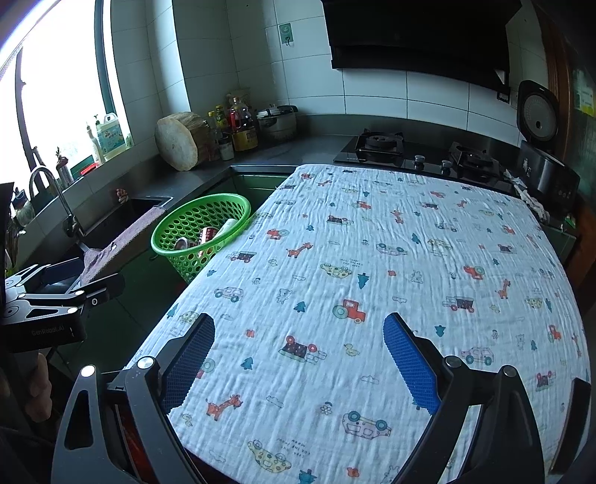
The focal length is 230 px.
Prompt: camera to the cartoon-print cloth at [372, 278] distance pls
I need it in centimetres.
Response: Roughly 33.7 cm from the viewpoint.

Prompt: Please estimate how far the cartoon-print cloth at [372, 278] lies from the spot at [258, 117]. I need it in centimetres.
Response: It's about 105.6 cm.

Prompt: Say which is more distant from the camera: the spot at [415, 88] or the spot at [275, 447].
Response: My answer is the spot at [415, 88].

